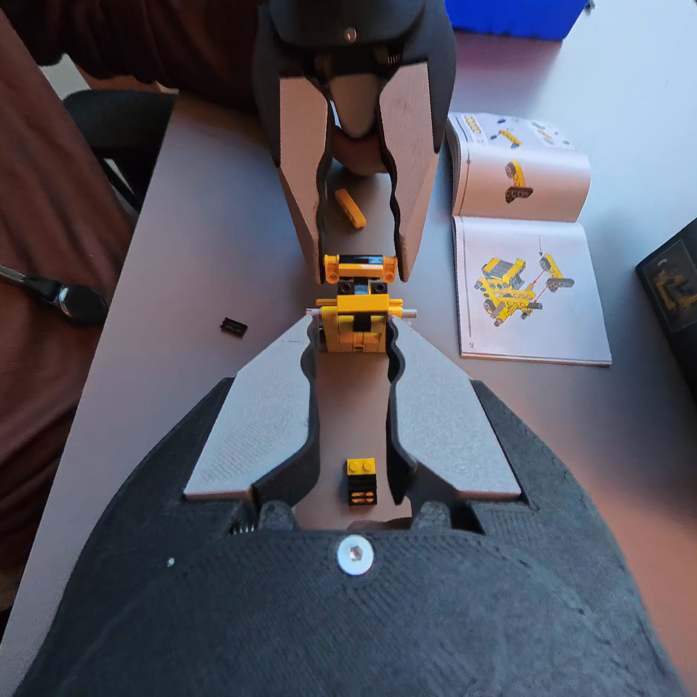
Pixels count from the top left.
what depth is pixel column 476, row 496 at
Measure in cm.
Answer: 6 cm
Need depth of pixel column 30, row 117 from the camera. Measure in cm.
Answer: 22 cm
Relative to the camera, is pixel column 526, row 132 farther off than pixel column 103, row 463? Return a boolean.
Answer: true
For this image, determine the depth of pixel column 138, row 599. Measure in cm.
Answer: 5 cm
